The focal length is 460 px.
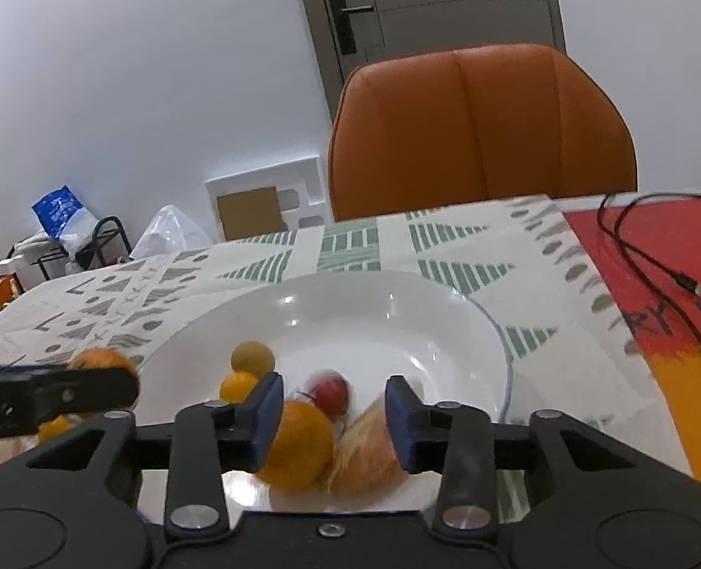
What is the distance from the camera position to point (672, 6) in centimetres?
68.4

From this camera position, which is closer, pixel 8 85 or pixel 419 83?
pixel 419 83

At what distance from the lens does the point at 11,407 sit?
0.106 m

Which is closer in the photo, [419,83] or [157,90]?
[419,83]

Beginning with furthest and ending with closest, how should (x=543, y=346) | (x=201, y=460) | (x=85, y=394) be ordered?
(x=543, y=346), (x=85, y=394), (x=201, y=460)

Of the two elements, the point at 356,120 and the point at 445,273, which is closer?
the point at 445,273

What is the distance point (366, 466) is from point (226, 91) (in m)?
1.653

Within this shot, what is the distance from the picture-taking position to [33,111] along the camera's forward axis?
161.6 cm

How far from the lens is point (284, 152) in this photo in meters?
1.662

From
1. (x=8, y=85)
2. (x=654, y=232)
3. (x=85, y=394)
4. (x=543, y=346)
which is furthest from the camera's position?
(x=8, y=85)

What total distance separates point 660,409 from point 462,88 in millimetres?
616

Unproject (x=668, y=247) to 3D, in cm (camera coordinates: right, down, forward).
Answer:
(26.9, -2.9, 32.2)

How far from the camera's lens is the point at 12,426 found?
0.105 meters

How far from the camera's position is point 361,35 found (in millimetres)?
1434

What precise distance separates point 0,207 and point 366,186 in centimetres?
220.3

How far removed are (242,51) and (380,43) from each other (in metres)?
0.498

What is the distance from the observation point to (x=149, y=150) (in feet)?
5.550

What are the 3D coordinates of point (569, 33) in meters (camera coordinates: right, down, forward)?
(0.770, -0.865, 1.303)

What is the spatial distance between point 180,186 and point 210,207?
6.09 inches

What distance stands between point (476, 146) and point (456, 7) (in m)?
1.007

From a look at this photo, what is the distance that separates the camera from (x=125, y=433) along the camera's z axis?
0.253ft

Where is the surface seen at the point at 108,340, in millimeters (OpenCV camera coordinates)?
(-206, 49, 356)

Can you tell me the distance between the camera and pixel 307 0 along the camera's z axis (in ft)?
4.536
